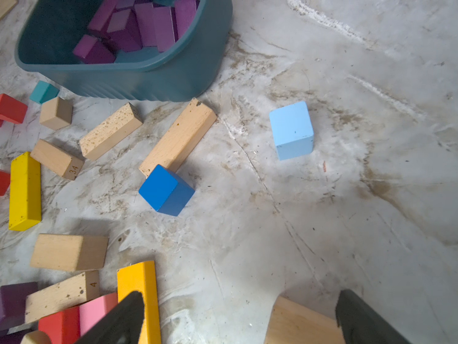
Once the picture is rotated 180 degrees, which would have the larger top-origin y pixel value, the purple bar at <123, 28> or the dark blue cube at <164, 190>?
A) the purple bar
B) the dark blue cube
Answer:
A
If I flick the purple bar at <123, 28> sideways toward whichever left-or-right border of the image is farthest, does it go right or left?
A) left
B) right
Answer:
B
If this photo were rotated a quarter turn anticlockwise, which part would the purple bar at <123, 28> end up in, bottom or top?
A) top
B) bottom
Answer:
B
